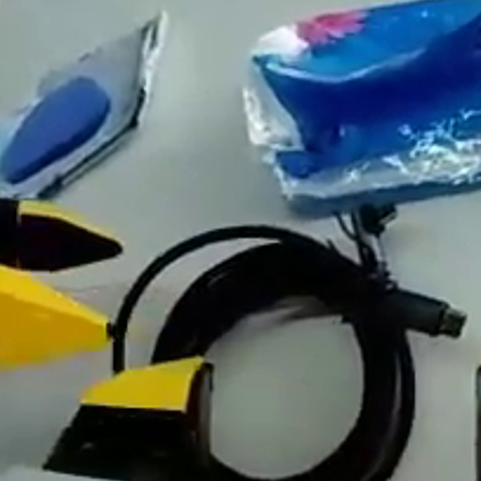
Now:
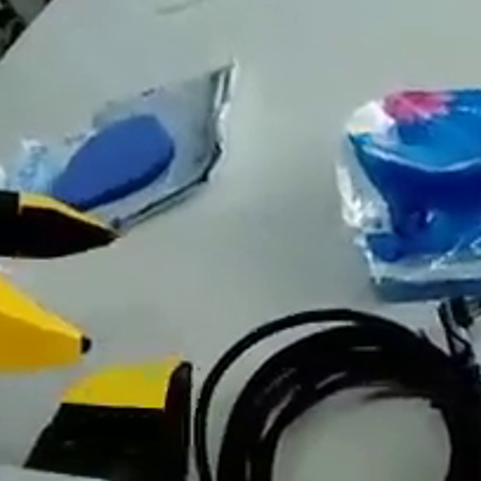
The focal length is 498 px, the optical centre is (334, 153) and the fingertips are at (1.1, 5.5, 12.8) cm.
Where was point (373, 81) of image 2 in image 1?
[292, 13]
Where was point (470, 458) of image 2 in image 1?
[381, 369]
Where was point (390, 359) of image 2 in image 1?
[302, 278]
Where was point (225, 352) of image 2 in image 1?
[138, 277]
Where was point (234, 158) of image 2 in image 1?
[161, 103]
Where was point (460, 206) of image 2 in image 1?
[370, 116]
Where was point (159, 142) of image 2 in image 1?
[96, 101]
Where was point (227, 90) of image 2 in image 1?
[155, 40]
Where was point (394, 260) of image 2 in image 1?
[306, 176]
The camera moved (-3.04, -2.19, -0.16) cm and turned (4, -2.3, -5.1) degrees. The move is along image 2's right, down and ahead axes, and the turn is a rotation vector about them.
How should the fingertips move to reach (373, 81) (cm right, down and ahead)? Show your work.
In image 1: (292, 13)
Lens distortion: small
With the camera's turn undone = (292, 13) rotated by (-4, 2.3, 5.1) degrees = (323, 48)
Shift in x = 323 - 373 = -50 px
Pixels from centre = 323 - 334 = -11 px
Depth = (focal length * move right - pixels from centre * move ahead) / shift = (498 * (-3.04) - (-11) * (-0.16)) / (-50) = (-1513.92 - 1.76) / (-50) = -1515.68 / (-50) = 30.3 cm
Right of the camera = (x - centre x) * depth / focal length = (373 - 334) * 30.3 / 498 = 2.4 cm
Down from the camera = (y - centre y) * depth / focal length = (81 - 153) * 30.3 / 498 = -4.4 cm
From the fingertips = (right, down, depth) - fingertips = (2.4, -4.4, 30.3) - (1.1, 5.5, 12.8) = (1.3, -9.9, 17.5) cm
Would the fingertips close on that exact spot? no
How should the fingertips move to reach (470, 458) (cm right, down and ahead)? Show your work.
In image 1: (381, 369)
Lens distortion: too large to triangulate
Depth: about 13.6 cm
Right of the camera: about 4.4 cm
Down from the camera: about 10.0 cm
From the fingertips = (right, down, depth) - fingertips = (4.4, 10.0, 13.6) - (1.1, 5.5, 12.8) = (3.3, 4.5, 0.8) cm
Would the fingertips close on that exact spot? no
